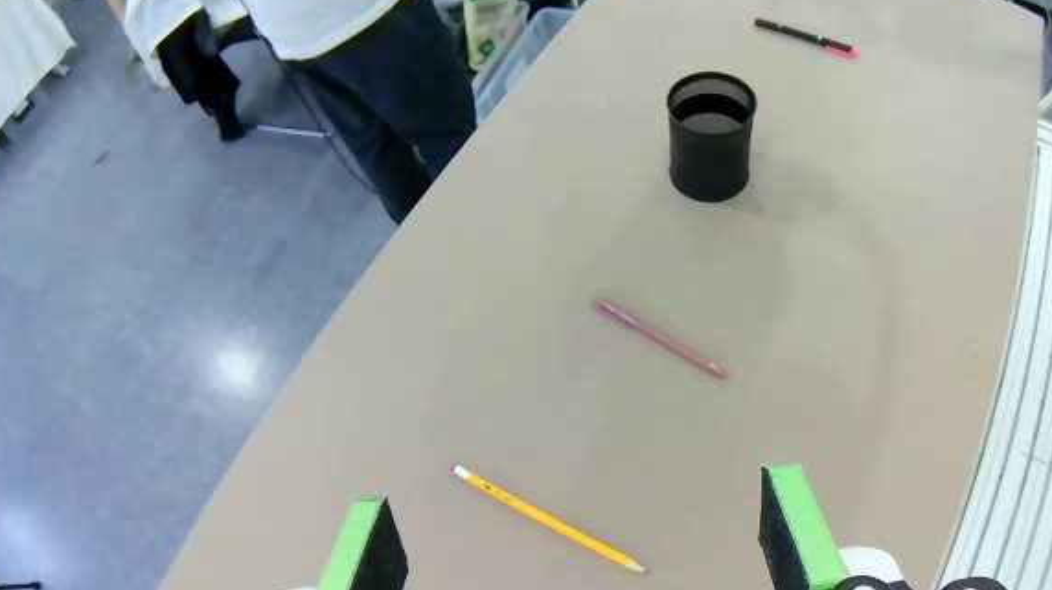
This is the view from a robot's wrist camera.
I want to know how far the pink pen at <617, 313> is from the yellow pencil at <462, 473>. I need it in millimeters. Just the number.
198
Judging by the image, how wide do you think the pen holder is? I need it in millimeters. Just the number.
73
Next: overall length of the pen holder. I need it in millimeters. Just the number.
127
